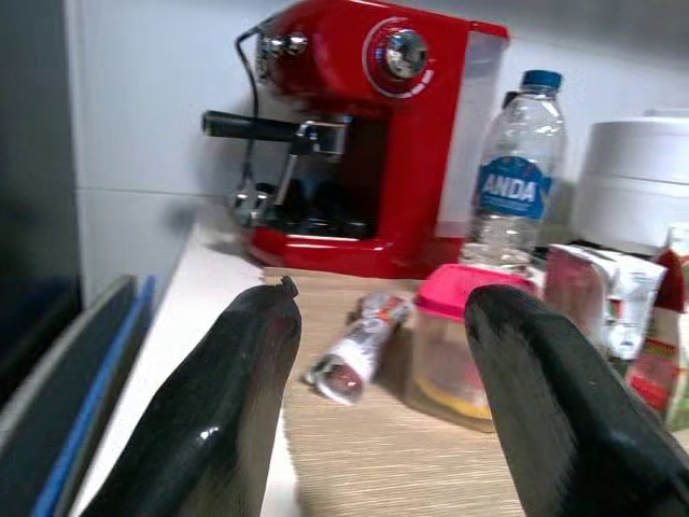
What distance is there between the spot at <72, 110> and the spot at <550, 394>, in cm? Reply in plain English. The distance of the spot at <72, 110> from the spot at <550, 394> is about 66.5 centimetres.
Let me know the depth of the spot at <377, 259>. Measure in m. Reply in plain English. The estimated depth of the spot at <377, 259> from the camera is 0.473 metres.
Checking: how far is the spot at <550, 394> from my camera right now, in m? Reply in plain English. In camera coordinates, the spot at <550, 394> has a depth of 0.063 metres.
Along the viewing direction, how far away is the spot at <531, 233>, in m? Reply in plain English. The estimated depth of the spot at <531, 233> from the camera is 0.362 metres.
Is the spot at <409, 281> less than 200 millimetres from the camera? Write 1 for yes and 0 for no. 0
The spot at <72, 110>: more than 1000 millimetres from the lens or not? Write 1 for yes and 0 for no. 0
